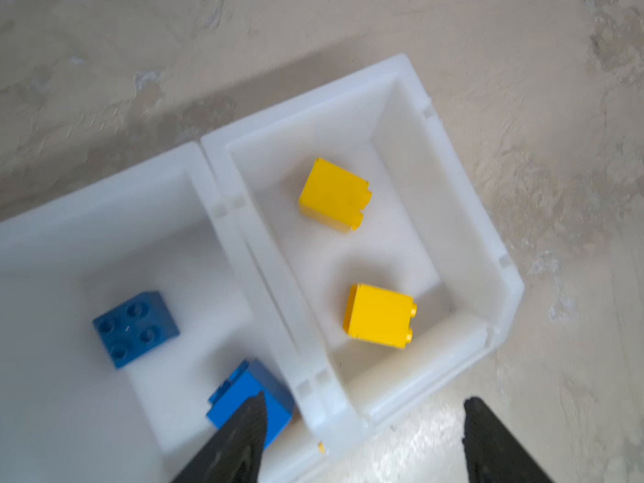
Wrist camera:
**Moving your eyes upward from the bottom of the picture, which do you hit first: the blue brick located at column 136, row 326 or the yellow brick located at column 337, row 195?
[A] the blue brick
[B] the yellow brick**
A

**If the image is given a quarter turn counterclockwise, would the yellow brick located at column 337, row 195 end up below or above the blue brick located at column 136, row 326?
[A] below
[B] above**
B

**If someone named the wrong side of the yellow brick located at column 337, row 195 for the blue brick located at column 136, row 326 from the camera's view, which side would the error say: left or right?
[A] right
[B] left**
A

